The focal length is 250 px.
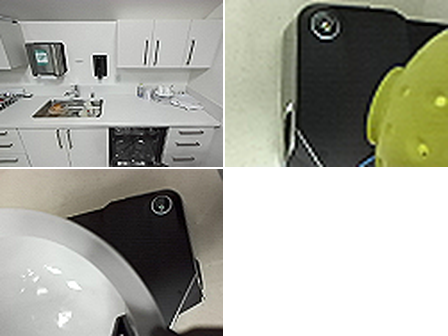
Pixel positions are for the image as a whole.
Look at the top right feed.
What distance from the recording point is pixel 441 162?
9.7cm

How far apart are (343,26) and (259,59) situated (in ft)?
1.179

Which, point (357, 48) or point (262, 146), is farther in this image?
point (262, 146)

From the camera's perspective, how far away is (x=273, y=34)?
786mm

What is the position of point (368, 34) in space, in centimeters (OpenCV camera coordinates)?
(6.5, -9.7, 50.7)

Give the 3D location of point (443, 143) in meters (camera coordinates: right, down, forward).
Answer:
(0.043, 0.024, 0.098)

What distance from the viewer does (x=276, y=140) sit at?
2.390 ft

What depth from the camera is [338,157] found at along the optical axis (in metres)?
0.410

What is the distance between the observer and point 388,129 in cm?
12.2

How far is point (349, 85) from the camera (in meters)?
0.462

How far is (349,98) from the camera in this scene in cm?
45.2

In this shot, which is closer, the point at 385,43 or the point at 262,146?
the point at 385,43

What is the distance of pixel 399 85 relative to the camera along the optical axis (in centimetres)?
12.7

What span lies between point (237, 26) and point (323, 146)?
524mm

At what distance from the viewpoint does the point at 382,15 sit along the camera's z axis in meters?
0.528

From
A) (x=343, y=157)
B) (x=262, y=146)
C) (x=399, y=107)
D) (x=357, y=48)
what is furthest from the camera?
(x=262, y=146)

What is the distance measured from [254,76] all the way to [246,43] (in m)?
0.103

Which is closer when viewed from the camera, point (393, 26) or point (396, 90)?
point (396, 90)

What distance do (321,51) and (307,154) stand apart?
186 mm

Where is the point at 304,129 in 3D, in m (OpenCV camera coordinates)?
(-0.052, 0.076, 0.419)

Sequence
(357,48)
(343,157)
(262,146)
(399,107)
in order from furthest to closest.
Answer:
(262,146) → (357,48) → (343,157) → (399,107)

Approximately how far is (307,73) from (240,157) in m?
0.397

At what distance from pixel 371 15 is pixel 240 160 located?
51.9 centimetres
